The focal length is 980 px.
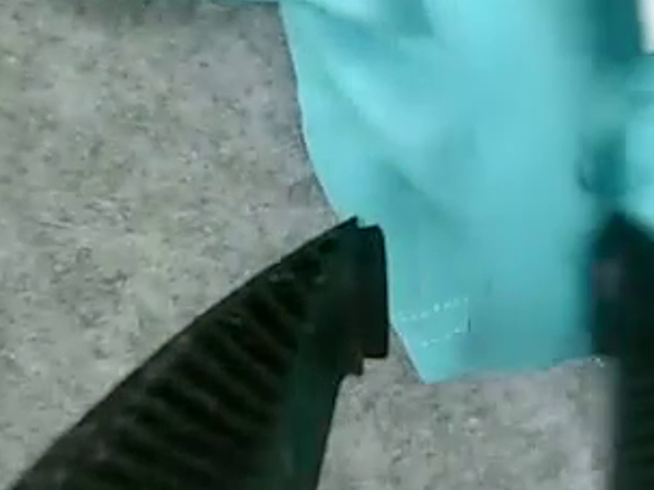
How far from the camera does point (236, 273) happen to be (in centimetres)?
18.7

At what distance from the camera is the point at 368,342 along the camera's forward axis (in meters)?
0.138

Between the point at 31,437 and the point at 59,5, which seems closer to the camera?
the point at 59,5

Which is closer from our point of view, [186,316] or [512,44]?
[512,44]

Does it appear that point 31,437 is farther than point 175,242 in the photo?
Yes

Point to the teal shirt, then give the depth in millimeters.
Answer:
(465, 74), 129 millimeters

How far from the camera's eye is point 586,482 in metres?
0.204

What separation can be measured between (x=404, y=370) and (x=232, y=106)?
0.063m

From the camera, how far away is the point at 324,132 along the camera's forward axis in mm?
157

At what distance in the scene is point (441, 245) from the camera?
15.5 cm

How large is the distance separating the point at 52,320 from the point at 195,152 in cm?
4.9

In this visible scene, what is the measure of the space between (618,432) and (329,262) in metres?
0.046

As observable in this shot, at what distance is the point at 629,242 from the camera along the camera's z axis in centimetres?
13.3

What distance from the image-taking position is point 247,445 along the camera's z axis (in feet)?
0.326

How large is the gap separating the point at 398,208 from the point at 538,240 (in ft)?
0.081

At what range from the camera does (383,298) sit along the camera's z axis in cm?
13.8

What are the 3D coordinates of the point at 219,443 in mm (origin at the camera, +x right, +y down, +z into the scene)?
(-10, 19, 99)

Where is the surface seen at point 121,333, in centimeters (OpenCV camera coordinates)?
(-4.0, 1.7, 19.8)
